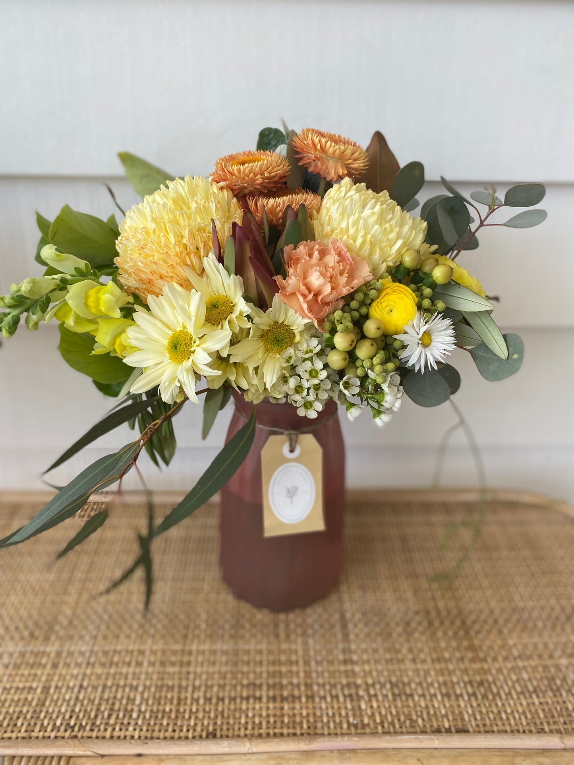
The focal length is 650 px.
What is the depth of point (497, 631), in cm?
56.3
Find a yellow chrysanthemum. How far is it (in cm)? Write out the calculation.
Position in the image: (172, 233)
Opposite edges: (122, 284), (226, 189)
Size in the image = √((226 - 122)² + (284 - 189)²) = 141 px
Physical size ≈ 9.0 cm
Depth = focal length · physical size / size in the image = 650 · 9.0 / 141 = 41.5 cm
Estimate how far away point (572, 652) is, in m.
0.545
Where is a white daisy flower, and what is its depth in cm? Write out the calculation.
Position in the image: (174, 343)
Opposite edges: (166, 402), (181, 288)
Size in the image = √((181 - 166)² + (402 - 288)²) = 115 px
Physical size ≈ 7.2 cm
Depth = focal length · physical size / size in the image = 650 · 7.2 / 115 = 40.7 cm
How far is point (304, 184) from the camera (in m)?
0.474
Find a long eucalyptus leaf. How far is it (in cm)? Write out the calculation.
Position in the image: (212, 476)
Opposite edges: (157, 534), (255, 419)
Size in the image = √((255 - 157)² + (534 - 419)²) = 151 px
Physical size ≈ 10.4 cm
Depth = focal length · physical size / size in the image = 650 · 10.4 / 151 = 44.8 cm
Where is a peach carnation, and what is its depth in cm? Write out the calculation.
Position in the image: (320, 278)
Opposite edges: (280, 297), (361, 258)
Size in the image = √((361 - 280)² + (297 - 258)²) = 90 px
Physical size ≈ 5.5 cm
Depth = focal length · physical size / size in the image = 650 · 5.5 / 90 = 39.7 cm
